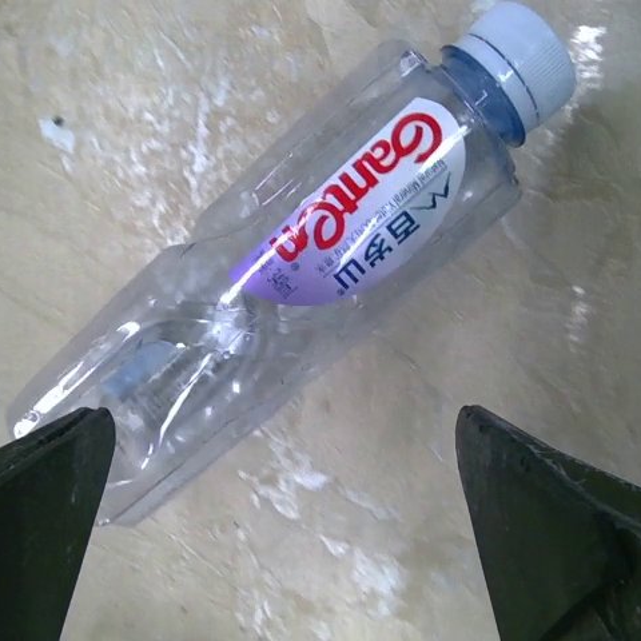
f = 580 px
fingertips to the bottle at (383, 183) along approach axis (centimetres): 3.3
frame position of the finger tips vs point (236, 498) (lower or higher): higher
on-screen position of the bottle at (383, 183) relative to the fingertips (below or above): above
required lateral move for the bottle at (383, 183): right
